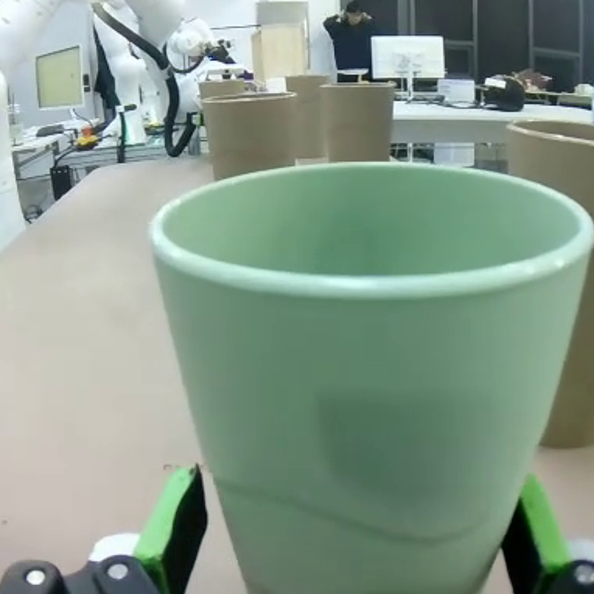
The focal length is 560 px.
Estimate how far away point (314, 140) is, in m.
1.05
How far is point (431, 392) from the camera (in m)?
0.07
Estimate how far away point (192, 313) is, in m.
0.08
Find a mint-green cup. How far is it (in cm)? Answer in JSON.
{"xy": [372, 316], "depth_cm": 6.4}
